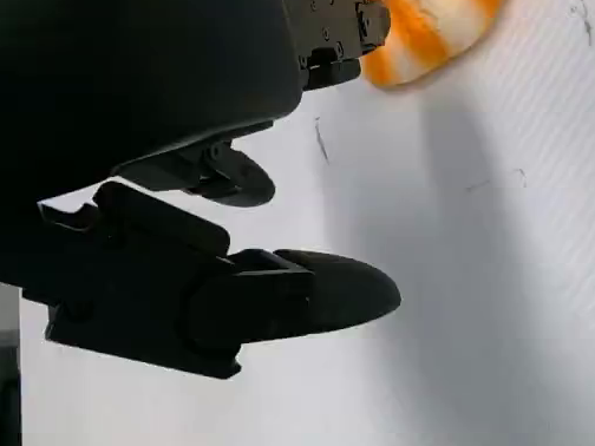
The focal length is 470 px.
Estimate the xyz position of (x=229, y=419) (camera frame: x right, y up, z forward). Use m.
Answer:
(-0.042, -0.122, 0.286)

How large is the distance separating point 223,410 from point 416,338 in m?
0.138

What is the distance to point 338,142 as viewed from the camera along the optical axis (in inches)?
10.53

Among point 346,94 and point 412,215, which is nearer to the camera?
point 412,215

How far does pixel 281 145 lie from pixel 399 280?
0.379 ft

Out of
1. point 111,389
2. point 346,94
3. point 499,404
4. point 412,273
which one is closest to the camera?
point 499,404

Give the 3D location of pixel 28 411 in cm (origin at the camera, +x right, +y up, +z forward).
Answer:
(-25.3, -17.9, 43.8)

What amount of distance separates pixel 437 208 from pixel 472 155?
3.0 cm

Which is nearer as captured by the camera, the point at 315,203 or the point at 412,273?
the point at 412,273

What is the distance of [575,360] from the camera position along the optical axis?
0.594 ft

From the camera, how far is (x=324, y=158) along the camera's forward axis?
27.2 cm

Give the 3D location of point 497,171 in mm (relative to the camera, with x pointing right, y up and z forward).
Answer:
(92, 24, 211)

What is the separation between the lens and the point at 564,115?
0.198 metres

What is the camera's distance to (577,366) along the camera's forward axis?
0.592ft

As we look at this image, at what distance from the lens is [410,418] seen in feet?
0.715

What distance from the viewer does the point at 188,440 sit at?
0.305 meters

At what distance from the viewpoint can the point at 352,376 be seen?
240 millimetres

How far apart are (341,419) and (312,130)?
164mm

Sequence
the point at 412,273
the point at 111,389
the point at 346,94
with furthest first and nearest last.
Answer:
the point at 111,389 > the point at 346,94 > the point at 412,273

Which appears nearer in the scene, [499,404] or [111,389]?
[499,404]

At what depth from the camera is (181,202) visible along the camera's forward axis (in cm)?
33.9

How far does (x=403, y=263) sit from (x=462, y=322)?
4.0 cm

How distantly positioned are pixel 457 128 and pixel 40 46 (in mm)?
202
